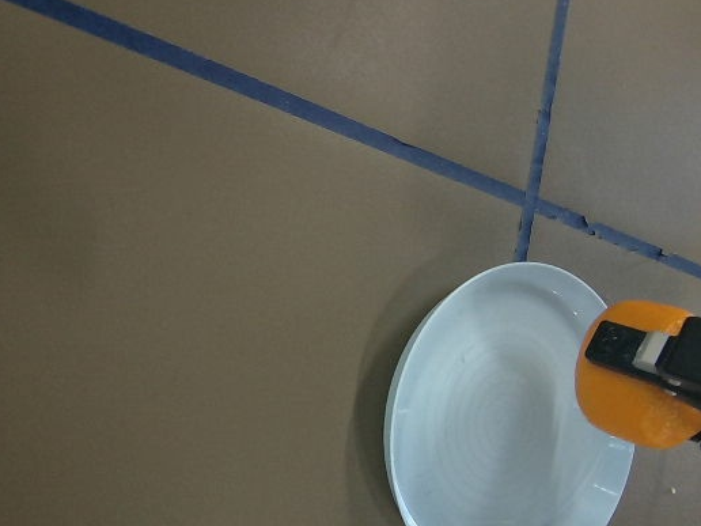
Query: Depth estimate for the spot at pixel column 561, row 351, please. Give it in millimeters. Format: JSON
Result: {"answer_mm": 399}
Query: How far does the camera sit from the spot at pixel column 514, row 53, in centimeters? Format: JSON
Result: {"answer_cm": 38.9}
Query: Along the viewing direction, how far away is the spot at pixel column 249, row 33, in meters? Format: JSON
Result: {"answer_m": 0.306}
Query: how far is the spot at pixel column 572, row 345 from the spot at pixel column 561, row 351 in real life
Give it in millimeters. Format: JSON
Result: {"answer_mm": 10}
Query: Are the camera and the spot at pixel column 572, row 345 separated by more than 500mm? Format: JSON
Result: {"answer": false}
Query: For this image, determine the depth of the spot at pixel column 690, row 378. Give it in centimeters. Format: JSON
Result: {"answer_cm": 26.0}
